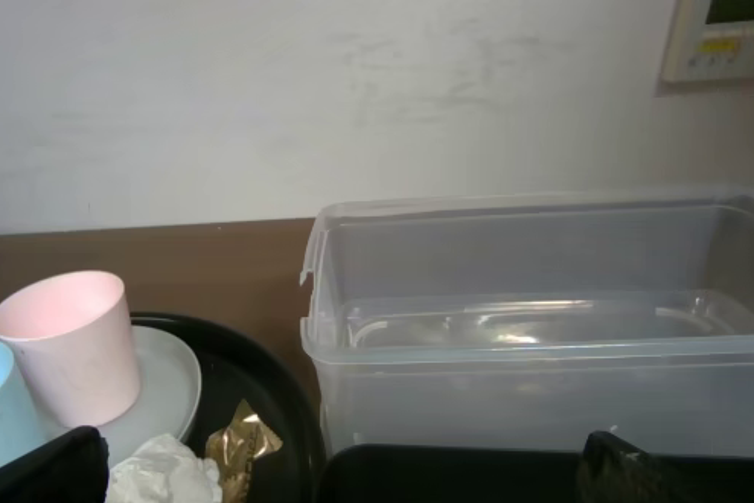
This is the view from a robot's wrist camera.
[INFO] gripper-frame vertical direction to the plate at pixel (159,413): Down.
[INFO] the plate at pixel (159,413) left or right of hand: Left.
